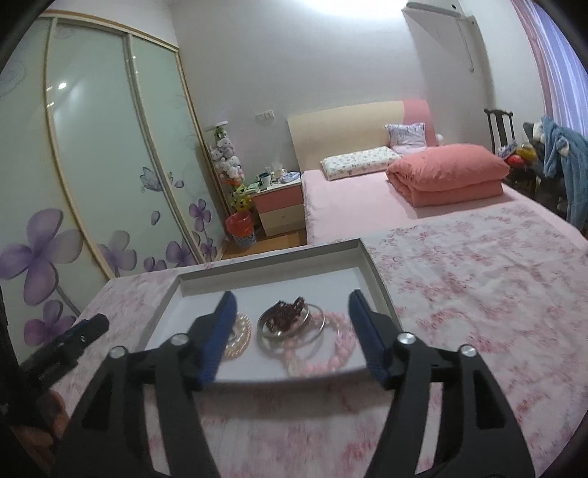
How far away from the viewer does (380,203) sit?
3.978 ft

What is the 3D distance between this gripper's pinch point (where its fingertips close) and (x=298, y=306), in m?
0.14

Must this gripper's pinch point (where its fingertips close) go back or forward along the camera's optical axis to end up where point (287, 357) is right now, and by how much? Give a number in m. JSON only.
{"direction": "forward", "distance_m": 0.090}

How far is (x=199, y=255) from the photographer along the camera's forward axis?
5.554 feet

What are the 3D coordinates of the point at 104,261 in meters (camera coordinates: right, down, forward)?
(-0.874, 0.101, 0.774)

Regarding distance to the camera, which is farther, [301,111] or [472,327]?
[301,111]

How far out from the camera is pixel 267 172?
221.7cm

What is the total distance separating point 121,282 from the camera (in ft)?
1.62

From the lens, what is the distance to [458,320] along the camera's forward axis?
0.632 feet

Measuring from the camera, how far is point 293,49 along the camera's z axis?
1607 millimetres

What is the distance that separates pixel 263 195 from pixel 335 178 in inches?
26.00

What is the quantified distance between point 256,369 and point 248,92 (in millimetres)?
2293

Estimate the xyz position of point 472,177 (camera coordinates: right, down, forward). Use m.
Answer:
(0.955, -0.334, 0.883)

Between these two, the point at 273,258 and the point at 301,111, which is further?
the point at 301,111

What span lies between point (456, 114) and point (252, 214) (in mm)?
2567

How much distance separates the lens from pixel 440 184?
93.9cm

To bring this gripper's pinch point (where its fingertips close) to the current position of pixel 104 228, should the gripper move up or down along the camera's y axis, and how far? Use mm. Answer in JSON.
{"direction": "up", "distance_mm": 94}

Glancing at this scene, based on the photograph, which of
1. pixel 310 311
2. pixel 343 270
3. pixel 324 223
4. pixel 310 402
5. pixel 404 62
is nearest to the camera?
pixel 310 402

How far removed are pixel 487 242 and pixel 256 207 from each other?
205.8 centimetres

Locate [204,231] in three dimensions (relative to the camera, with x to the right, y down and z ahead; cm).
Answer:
(-77.4, -7.7, 187.5)

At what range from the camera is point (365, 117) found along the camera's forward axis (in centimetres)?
185.3

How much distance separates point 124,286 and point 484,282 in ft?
2.46

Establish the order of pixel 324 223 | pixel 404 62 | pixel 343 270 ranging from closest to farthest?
pixel 343 270 → pixel 324 223 → pixel 404 62

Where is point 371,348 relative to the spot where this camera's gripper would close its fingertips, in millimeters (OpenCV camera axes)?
(31, 8, -48)

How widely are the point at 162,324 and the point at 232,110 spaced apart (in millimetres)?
2192

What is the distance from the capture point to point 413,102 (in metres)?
1.73

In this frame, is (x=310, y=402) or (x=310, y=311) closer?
(x=310, y=402)
